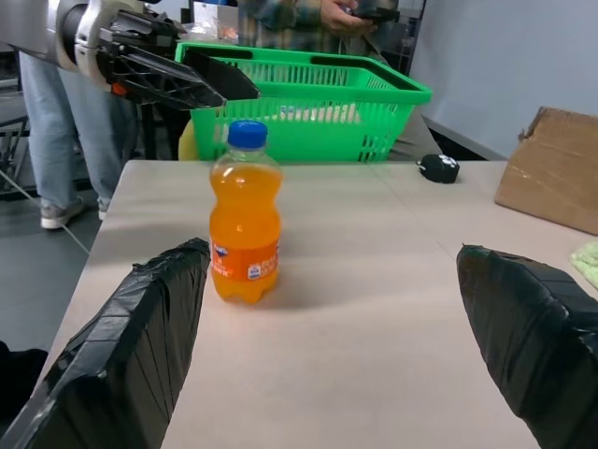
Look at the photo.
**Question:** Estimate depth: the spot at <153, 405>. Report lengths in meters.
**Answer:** Roughly 0.067 m

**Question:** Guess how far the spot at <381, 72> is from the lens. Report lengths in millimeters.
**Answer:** Roughly 708 mm

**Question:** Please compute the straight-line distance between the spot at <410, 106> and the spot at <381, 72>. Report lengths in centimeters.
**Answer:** Roughly 14.3 cm

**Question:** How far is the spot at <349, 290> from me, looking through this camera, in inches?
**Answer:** Roughly 13.7 in

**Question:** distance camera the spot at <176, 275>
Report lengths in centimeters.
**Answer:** Roughly 7.8 cm

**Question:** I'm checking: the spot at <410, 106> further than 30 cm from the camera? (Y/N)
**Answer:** Y

